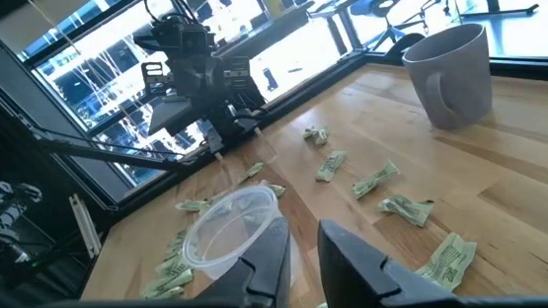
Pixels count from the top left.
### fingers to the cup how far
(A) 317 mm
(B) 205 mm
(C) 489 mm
A

